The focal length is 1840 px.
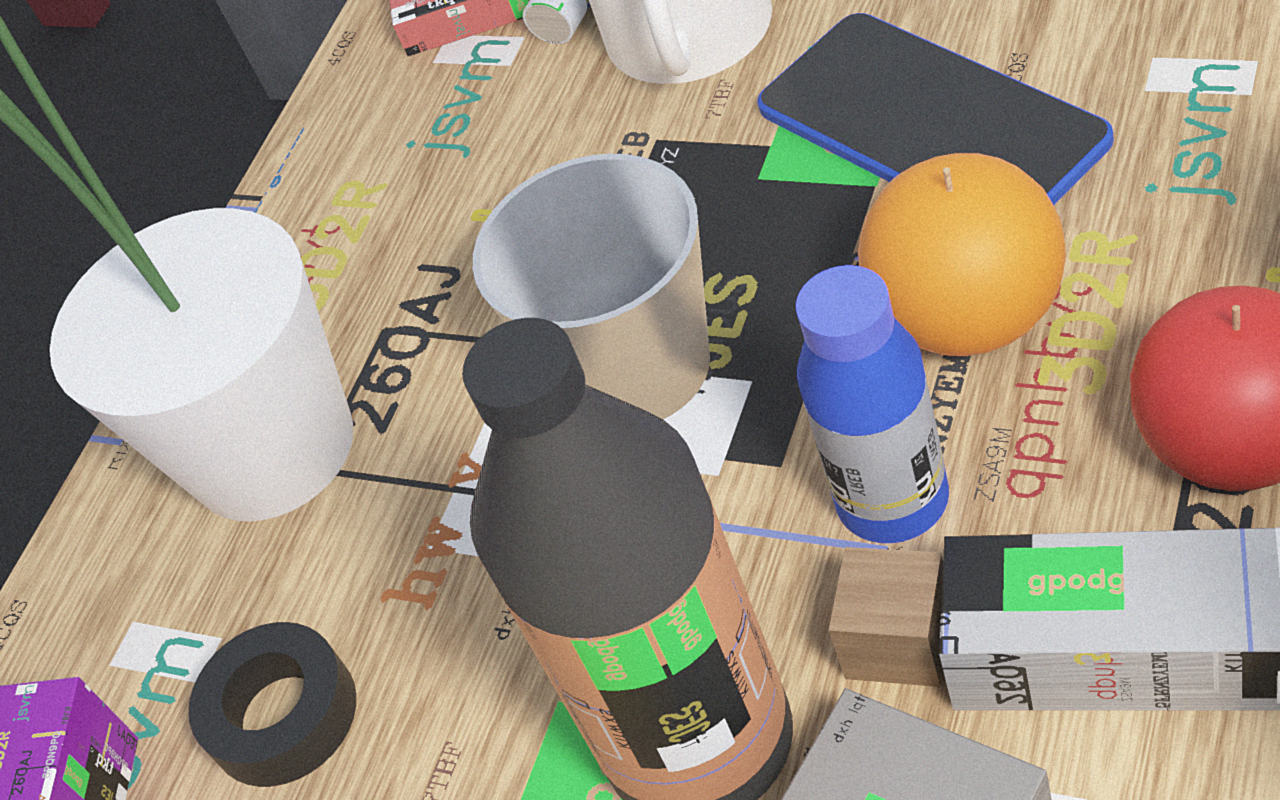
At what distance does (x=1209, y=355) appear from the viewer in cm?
60.3

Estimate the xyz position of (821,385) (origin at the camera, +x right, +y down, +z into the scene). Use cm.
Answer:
(6.0, -0.5, 60.7)

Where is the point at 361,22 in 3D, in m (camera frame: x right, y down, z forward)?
(-0.142, -0.192, 0.936)

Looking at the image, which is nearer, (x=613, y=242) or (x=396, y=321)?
(x=613, y=242)

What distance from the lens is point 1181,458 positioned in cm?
61.7

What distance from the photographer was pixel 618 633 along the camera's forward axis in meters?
0.521

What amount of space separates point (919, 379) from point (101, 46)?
2.102m

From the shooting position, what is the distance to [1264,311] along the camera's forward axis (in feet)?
1.994

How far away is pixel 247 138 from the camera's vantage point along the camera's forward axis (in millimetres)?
2287

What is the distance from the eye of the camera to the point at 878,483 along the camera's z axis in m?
0.636

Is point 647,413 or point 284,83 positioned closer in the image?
point 647,413

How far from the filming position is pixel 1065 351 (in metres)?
0.698

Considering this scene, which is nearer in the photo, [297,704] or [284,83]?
[297,704]

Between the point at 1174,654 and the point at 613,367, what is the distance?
23.0cm

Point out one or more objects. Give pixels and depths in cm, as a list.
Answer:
- cube [889,616]: 60.8 cm
- cup [602,264]: 74.5 cm

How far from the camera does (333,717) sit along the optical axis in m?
0.663

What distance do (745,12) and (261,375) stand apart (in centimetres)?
29.5

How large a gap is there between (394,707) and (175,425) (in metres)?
0.131
